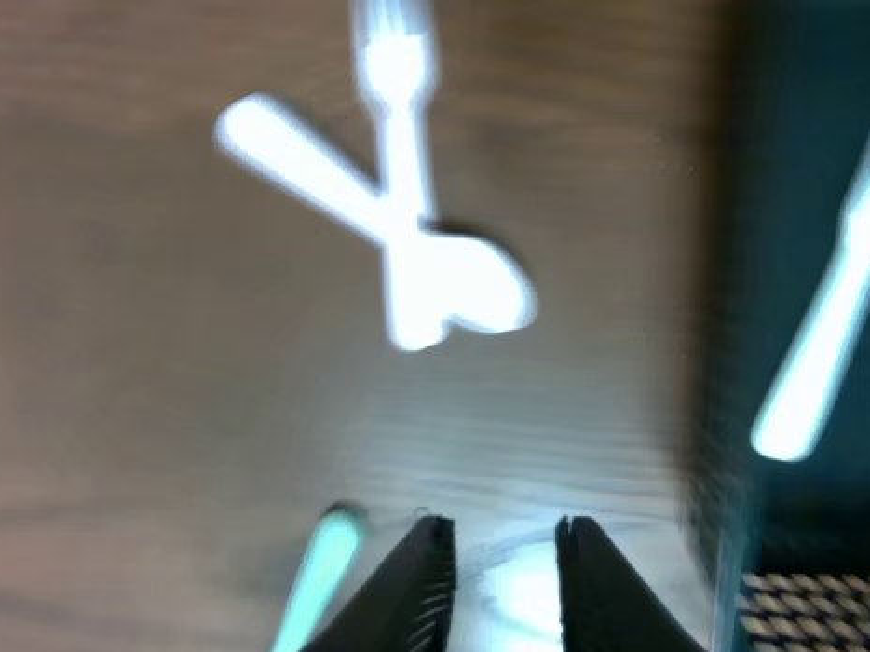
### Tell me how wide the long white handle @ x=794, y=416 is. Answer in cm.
2.7 cm

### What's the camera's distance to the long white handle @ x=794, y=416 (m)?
0.288 m

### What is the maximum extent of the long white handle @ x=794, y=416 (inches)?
4.0 in

